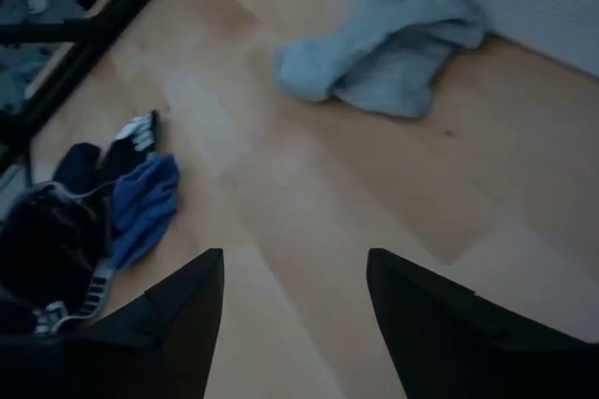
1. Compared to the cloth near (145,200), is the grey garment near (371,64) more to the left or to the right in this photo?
Right.
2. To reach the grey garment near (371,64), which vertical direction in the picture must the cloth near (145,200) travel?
Up.
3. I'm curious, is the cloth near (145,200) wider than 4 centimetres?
Yes.
